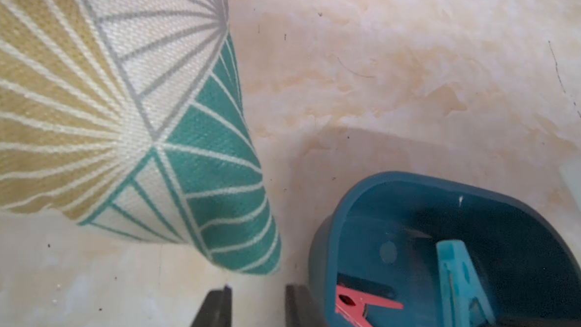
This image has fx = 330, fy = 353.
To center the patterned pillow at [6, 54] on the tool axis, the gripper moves 73 mm left and 59 mm up.
